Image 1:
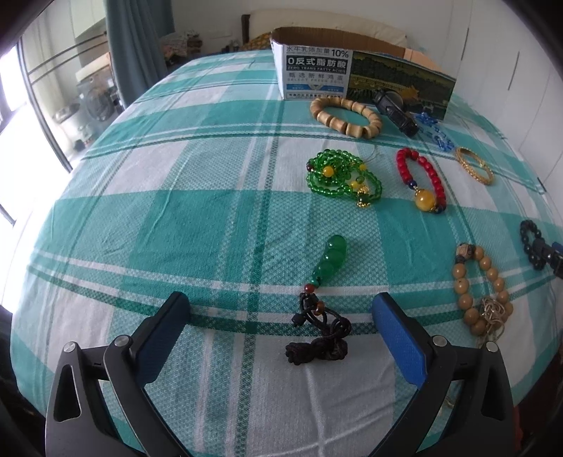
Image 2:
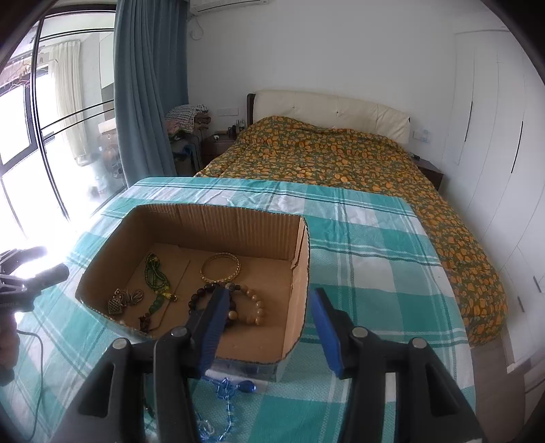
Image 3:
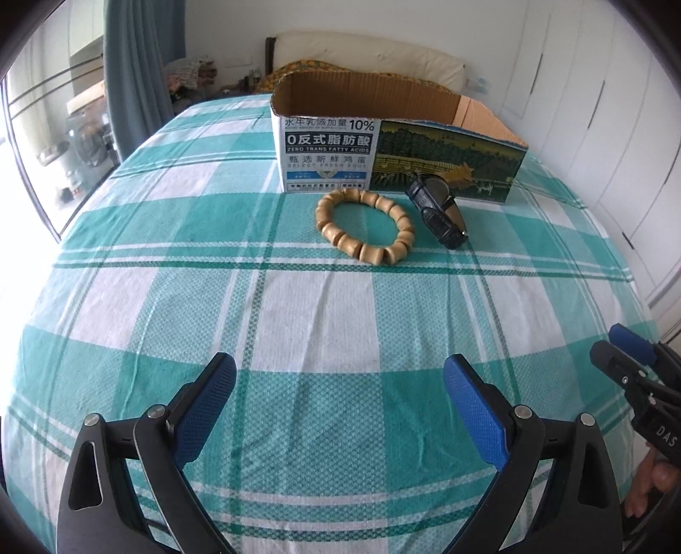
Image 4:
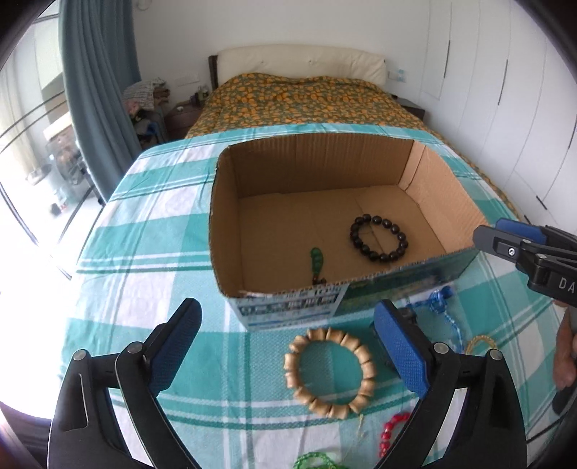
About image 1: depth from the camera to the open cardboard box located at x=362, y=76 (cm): 21.1
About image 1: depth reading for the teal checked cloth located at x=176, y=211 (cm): 14.5
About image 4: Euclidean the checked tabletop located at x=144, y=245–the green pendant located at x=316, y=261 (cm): 23.7
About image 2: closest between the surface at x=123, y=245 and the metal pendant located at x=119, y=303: metal pendant located at x=119, y=303
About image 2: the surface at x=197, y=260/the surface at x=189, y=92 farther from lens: surface at x=189, y=92
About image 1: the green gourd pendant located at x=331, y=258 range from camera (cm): 12.1
